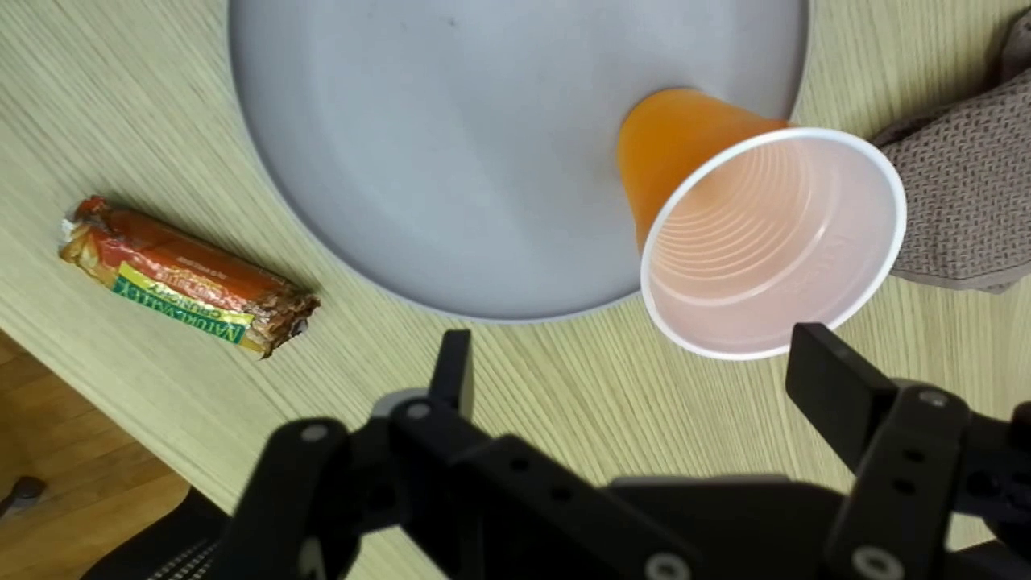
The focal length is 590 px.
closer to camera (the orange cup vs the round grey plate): The orange cup.
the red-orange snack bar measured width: 4.4 cm.
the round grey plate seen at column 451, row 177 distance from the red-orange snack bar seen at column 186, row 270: 14.2 cm.
